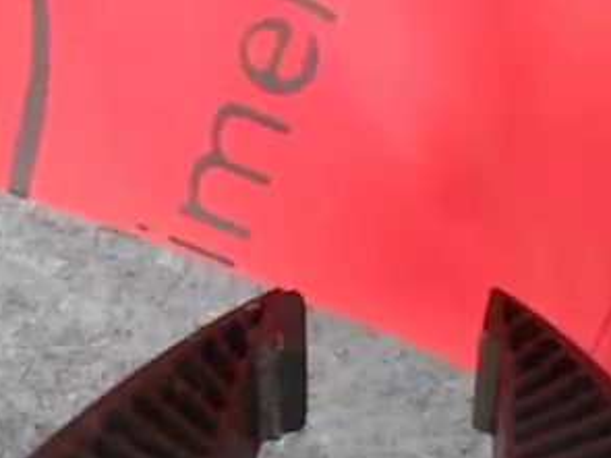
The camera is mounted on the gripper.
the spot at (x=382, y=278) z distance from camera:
6.7 inches
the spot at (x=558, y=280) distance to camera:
6.6 inches
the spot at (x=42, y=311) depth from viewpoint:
6.9 inches
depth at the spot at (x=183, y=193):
6.4 inches
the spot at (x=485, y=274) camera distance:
6.6 inches
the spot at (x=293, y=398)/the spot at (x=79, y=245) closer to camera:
The spot at (x=293, y=398)
